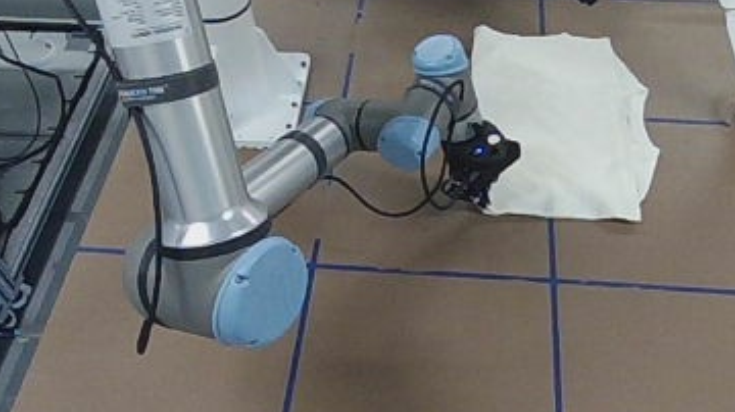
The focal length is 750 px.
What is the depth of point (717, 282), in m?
1.24
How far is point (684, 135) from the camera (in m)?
1.45
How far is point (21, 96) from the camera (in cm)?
259.8
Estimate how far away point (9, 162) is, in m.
2.43
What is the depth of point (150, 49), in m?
0.65
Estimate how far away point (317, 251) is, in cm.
127.5
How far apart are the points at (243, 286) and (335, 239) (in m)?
0.58
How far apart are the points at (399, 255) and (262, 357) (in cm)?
28.8
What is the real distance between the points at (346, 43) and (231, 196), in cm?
97.4
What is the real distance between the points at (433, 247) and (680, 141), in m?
0.54
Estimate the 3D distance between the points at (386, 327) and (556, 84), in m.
0.66
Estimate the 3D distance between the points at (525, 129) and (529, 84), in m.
0.13
